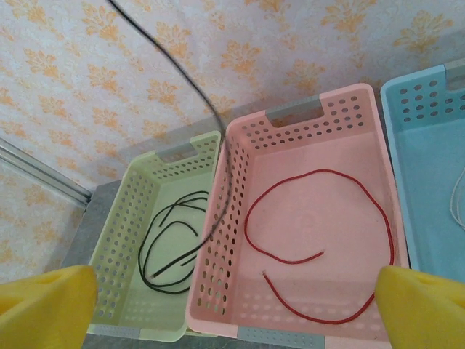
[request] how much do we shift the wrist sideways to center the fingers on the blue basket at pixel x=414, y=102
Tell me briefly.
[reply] Roughly 21.7 cm right for the blue basket at pixel x=414, y=102.
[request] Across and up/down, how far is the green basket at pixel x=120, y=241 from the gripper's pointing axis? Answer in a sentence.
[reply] The alignment correction needed for the green basket at pixel x=120, y=241 in the gripper's own frame is 19.5 cm left and 24.1 cm down.
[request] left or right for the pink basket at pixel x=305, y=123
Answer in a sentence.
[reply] That's right.
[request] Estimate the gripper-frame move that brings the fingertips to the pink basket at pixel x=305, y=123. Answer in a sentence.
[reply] The fingertips will meet the pink basket at pixel x=305, y=123 after a gripper-frame move of 10.2 cm right, 4.6 cm down and 33.6 cm forward.
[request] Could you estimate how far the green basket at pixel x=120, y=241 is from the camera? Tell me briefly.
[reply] Roughly 47.8 cm.
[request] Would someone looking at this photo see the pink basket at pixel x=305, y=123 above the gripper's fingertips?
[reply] Yes.
